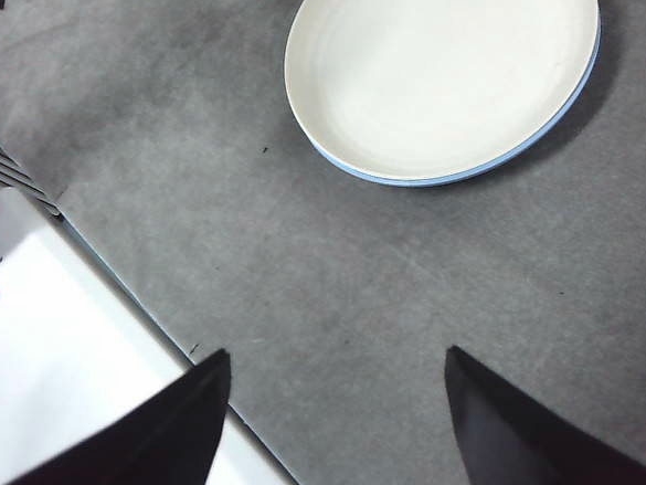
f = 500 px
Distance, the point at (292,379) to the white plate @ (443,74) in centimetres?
I'd say 22.8 centimeters.
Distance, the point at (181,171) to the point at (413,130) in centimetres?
I'd say 19.7 centimeters.
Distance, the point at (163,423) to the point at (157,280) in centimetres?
I'd say 31.7 centimeters.
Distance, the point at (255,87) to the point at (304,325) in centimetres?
I'd say 21.0 centimeters.
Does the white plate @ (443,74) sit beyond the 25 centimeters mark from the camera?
yep
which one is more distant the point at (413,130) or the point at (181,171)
The more distant is the point at (181,171).
